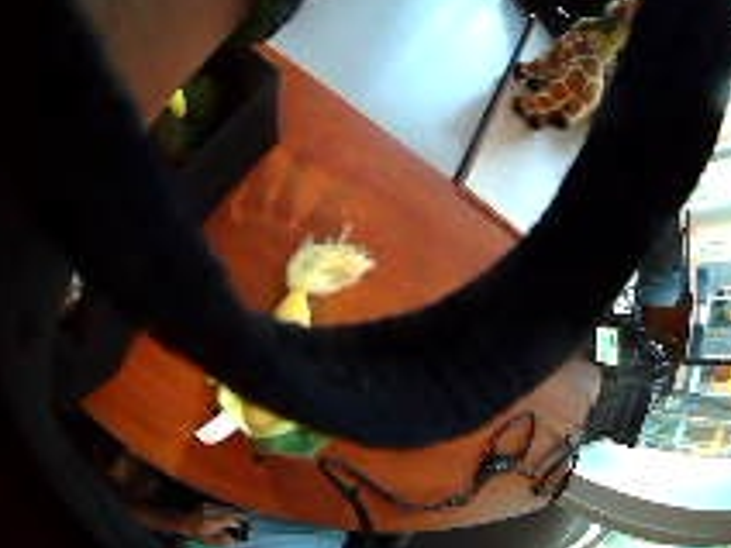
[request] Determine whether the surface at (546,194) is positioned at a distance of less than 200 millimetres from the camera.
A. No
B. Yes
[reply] A.
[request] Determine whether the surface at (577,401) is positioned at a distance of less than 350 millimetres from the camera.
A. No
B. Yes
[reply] A.
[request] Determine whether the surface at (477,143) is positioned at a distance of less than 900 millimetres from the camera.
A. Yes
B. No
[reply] A.
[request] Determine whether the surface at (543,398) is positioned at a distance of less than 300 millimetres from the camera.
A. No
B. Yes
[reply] A.
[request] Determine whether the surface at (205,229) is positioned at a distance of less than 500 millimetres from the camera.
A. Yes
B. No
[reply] A.
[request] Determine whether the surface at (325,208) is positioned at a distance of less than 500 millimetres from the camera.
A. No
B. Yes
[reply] B.
